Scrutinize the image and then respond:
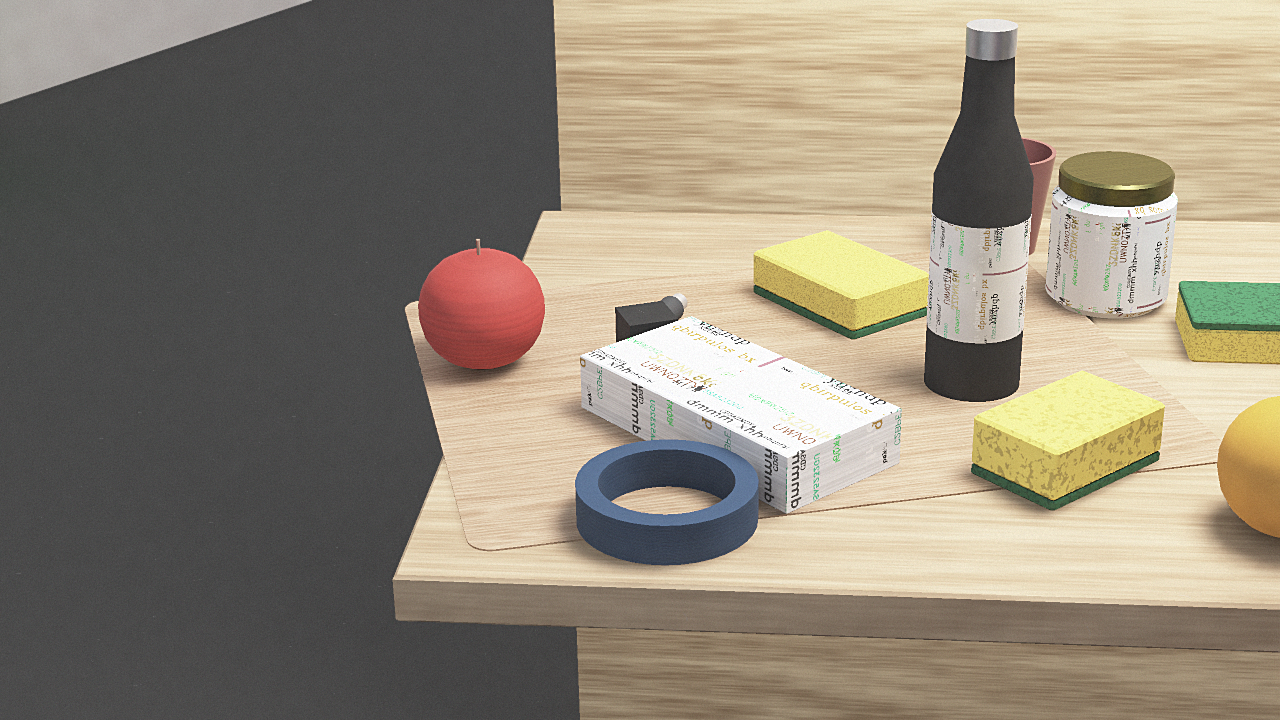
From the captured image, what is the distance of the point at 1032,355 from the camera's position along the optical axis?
1.27 meters

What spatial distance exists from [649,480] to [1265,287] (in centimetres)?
46.6

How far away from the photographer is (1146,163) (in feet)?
4.33

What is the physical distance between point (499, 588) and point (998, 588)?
0.26m

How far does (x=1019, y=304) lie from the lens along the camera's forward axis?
3.906 feet

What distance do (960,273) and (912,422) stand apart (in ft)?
0.31

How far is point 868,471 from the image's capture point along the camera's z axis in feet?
3.66

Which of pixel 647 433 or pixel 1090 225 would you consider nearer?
pixel 647 433

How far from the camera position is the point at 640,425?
1.16 m

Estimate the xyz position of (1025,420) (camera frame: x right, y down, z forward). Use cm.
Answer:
(21.8, 3.4, 109.7)

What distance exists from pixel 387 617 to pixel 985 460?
1486 millimetres

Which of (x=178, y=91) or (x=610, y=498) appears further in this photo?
(x=178, y=91)

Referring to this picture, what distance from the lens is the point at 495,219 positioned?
3.80 metres

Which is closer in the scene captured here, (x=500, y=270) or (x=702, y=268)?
(x=500, y=270)

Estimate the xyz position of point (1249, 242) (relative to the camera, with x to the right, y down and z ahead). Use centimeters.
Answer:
(45.6, -8.8, 144.9)

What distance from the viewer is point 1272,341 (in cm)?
124.3

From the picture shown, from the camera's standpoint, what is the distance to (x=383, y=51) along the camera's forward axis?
494.4cm
